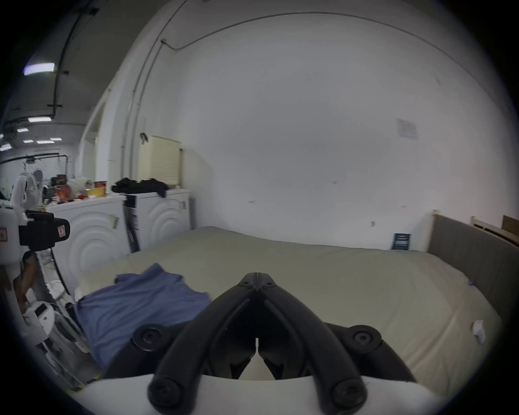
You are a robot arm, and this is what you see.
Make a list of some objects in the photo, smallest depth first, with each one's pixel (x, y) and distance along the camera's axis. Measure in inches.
1. black cloth: [126, 185], 36.0 in
2. white washing machine: [155, 219], 37.9 in

